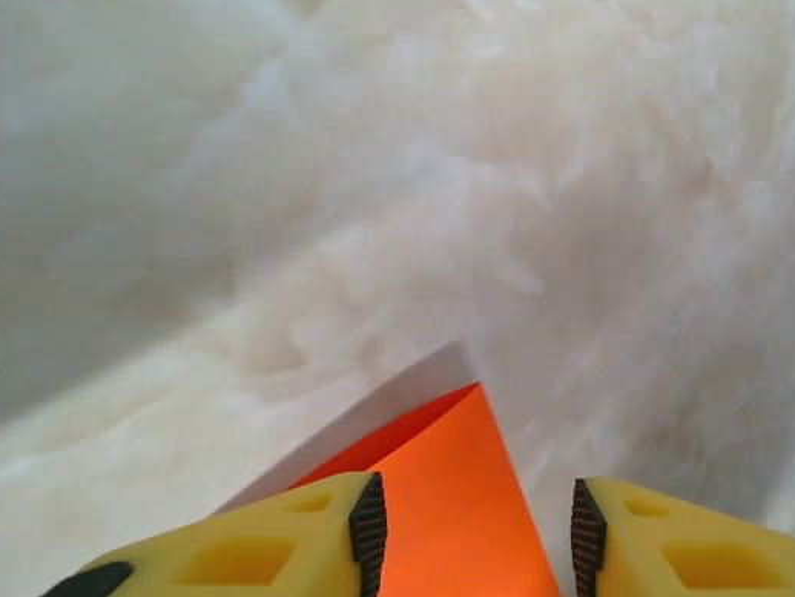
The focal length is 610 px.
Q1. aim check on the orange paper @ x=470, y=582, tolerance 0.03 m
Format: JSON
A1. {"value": false}

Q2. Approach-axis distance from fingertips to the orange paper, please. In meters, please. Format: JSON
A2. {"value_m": 0.04}

